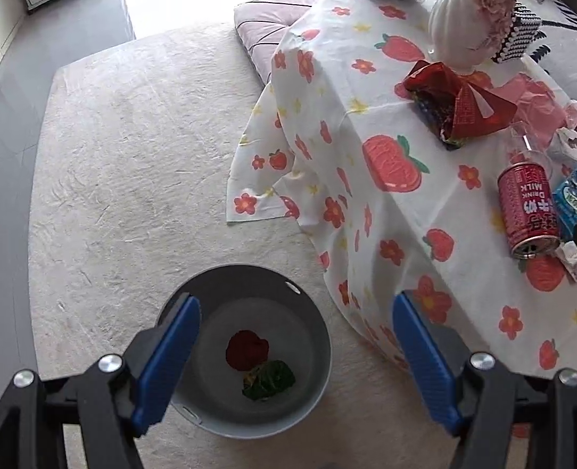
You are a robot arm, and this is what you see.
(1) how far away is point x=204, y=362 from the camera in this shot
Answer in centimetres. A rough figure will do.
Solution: 58cm
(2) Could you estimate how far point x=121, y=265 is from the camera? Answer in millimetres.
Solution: 692mm
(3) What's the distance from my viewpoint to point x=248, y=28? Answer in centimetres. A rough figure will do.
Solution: 94cm
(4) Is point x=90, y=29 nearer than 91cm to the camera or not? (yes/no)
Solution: No
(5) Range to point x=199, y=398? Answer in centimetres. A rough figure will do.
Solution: 48cm
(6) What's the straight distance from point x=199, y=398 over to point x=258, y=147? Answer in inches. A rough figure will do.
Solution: 23in
